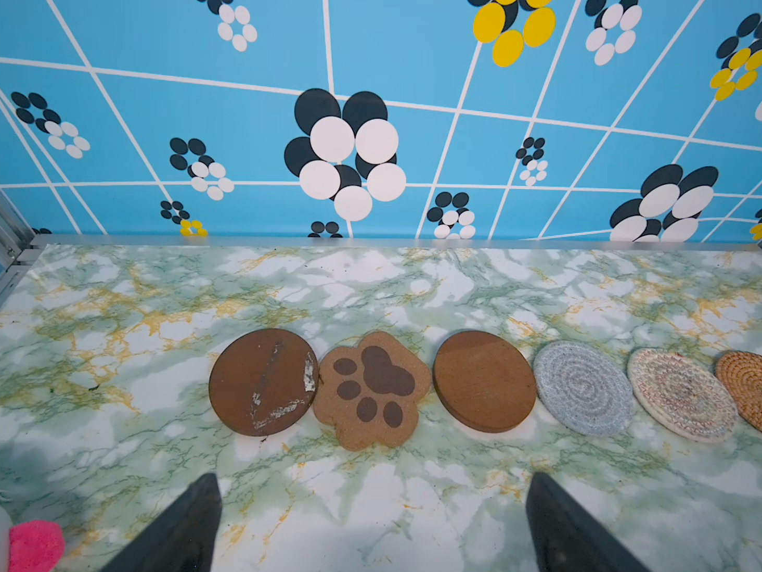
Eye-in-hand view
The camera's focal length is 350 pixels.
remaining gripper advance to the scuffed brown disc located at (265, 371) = 235 millimetres
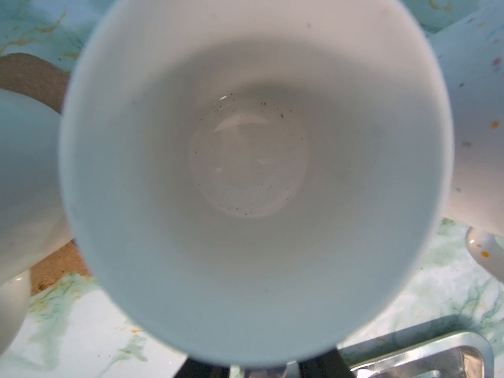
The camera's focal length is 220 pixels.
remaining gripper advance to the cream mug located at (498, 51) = 18 millimetres
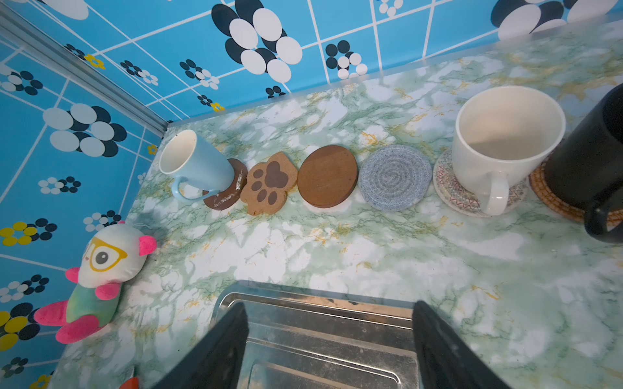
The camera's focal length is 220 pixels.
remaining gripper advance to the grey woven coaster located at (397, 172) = 250 millimetres
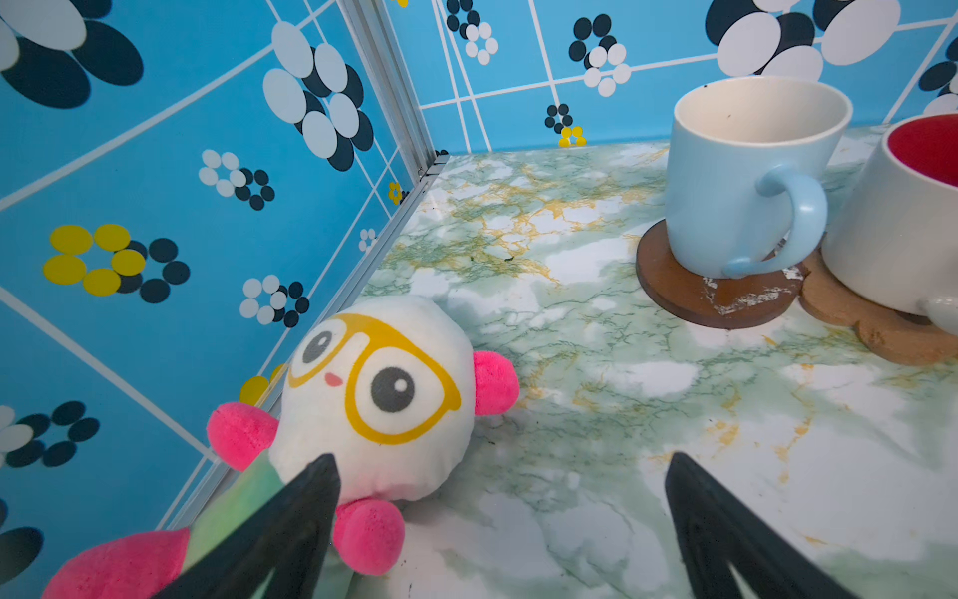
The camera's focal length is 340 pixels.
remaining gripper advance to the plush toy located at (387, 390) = 66 millimetres
